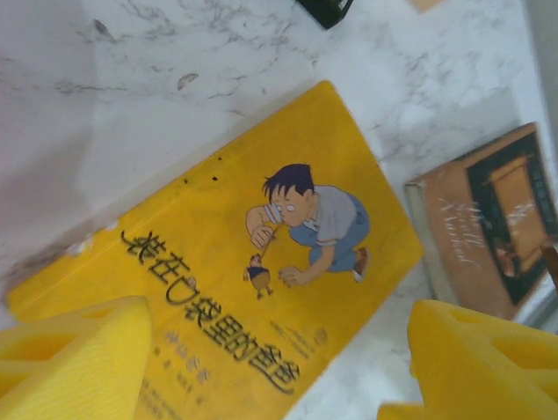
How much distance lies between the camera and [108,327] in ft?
0.242

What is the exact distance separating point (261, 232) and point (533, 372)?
0.486 ft

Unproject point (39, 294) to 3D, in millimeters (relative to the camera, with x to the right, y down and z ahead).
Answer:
(-101, 36, 143)

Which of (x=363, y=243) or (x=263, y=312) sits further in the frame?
(x=363, y=243)

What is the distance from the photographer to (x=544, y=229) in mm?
359

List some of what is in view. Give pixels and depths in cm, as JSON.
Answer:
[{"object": "cover", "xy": [261, 263], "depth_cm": 19.5}]

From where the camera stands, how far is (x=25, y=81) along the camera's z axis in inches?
6.00

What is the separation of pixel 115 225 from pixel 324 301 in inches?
5.05

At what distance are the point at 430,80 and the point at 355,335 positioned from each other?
0.735 feet

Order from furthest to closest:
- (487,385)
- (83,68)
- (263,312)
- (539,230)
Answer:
(539,230) → (263,312) → (83,68) → (487,385)

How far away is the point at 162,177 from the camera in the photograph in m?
0.182

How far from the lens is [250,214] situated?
194 millimetres

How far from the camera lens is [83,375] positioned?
6.5 cm

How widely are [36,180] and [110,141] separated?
0.037 meters

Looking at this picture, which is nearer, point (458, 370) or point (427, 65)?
point (458, 370)

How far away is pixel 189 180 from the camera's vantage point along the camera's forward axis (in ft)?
0.583

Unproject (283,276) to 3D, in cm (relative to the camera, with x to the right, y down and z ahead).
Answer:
(0.3, 3.9, 20.2)

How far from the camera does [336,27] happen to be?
0.805 ft
